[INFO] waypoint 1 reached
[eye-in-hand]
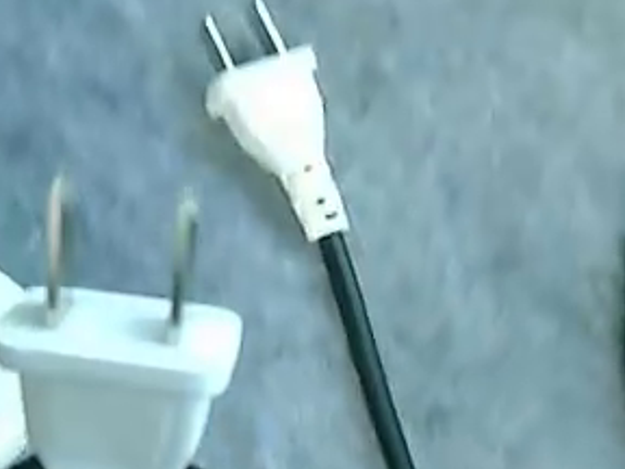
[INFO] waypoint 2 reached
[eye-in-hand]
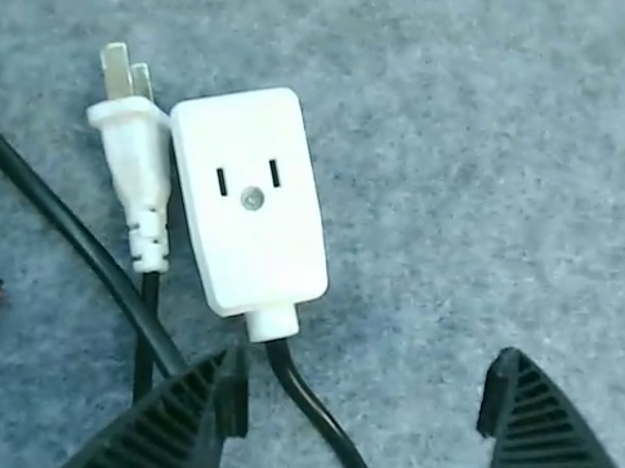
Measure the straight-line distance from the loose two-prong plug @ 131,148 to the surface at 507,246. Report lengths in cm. About 9.8cm.
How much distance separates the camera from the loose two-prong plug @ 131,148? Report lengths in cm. About 13.4cm.
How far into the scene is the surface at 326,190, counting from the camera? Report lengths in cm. About 15.0cm.
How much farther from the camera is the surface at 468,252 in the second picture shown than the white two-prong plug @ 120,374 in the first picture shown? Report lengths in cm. 4.6cm.
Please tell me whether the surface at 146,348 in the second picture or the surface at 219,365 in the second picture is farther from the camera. The surface at 146,348 in the second picture.
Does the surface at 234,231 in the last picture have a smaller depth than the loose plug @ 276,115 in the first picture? Yes.
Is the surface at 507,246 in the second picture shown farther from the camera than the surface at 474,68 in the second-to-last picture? No.
